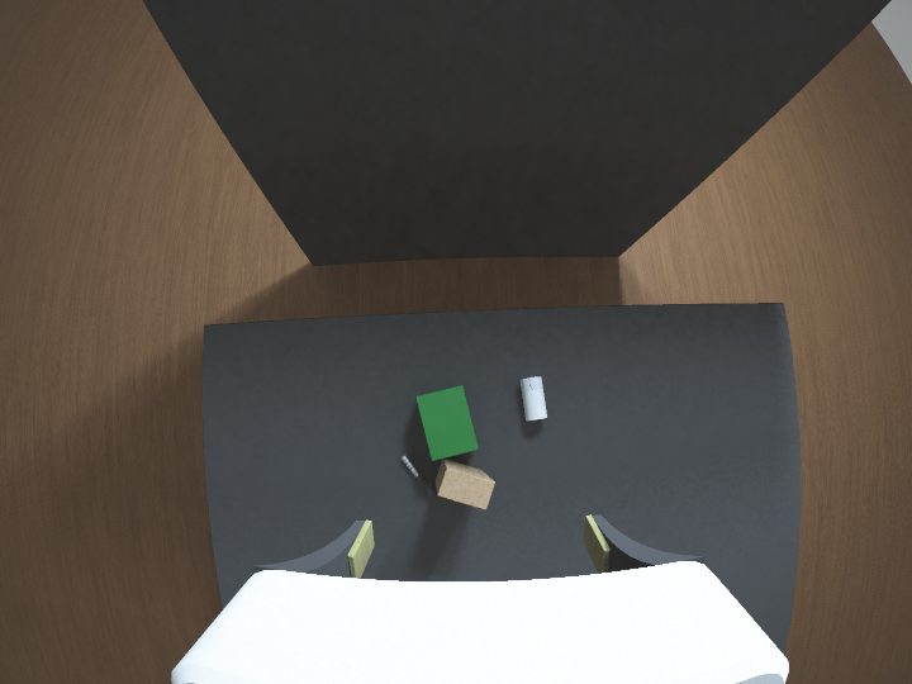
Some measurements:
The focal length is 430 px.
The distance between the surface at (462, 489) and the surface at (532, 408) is 14.3 centimeters.
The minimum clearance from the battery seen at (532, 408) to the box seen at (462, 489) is 7.8 centimeters.
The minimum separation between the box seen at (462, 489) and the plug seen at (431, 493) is 0.7 centimeters.
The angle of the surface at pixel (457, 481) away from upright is 90 degrees.
